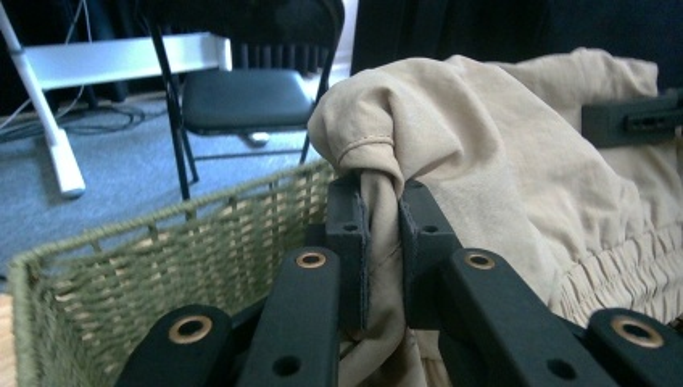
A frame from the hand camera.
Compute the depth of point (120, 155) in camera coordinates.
145.6 cm
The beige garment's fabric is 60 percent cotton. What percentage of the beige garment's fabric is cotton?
60 percent
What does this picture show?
A black gripper is holding a piece of beige clothing at a woven basket, with a chair in the background.
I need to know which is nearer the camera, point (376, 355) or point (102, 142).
Point (376, 355)
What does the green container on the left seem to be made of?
Woven wicker or similar fibre
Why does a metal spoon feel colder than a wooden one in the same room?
Metal conducts heat away from your hand faster than wood does.
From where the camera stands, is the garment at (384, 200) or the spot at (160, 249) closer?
The garment
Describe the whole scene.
A black gripper in the foreground pinches a beige garment with a gathered elastic band, above a green woven basket. Another dark gripper-like part touches the fabric on the right. Behind them are a black chair, a white table or desk frame, a blue-grey carpet and dark curtains.
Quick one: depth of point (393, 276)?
8.8 cm
